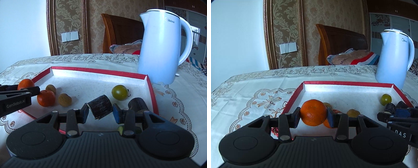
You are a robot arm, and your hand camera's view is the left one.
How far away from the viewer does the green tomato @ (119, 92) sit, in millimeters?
196 millimeters
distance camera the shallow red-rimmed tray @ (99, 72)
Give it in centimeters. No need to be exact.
28 centimeters
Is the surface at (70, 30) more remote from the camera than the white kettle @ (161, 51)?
yep
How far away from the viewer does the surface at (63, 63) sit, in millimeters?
432 millimeters
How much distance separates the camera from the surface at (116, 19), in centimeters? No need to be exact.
107 centimeters
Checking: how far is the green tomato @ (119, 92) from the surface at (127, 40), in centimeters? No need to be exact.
126 centimeters
